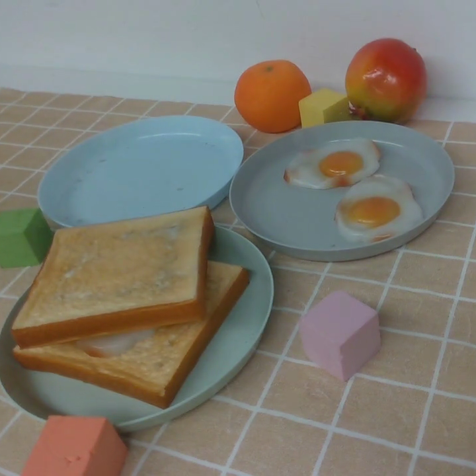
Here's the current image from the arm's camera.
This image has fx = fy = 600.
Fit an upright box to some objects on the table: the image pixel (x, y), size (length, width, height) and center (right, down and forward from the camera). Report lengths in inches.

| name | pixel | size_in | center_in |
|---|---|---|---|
| pink block | [340, 334] | [1.5, 1.4, 1.4] | [2.5, 2.5, 14.1] |

